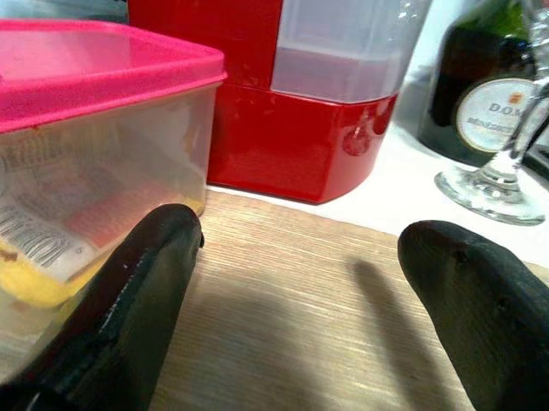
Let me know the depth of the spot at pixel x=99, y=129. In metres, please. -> 0.091
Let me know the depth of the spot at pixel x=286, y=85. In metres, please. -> 0.152
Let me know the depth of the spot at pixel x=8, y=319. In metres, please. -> 0.093
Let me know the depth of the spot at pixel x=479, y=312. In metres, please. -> 0.068
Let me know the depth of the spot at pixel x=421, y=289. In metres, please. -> 0.095
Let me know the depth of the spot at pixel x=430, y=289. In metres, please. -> 0.089
